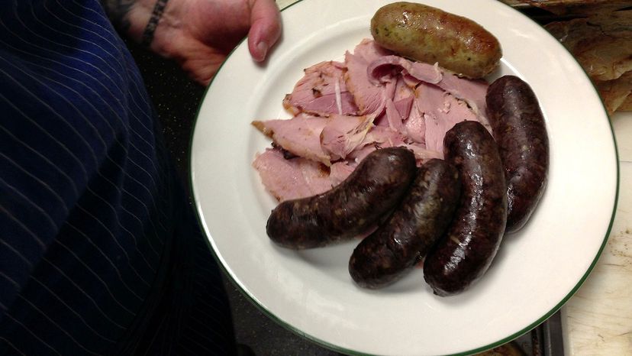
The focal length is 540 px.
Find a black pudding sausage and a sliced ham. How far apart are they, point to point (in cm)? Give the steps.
Black pudding sausage: pixel (471, 211), depth ≈ 32.7 cm
Sliced ham: pixel (362, 117), depth ≈ 40.3 cm
Offset across the image ≈ 8.9 cm
Depth offset = 40.3 - 32.7 = 7.6 cm
Distance = √(offset across the image² + depth offset²) = √(8.9² + 7.6²) = 11.7 cm
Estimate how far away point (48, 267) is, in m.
0.27
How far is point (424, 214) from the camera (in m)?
0.33
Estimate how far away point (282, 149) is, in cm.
39.6
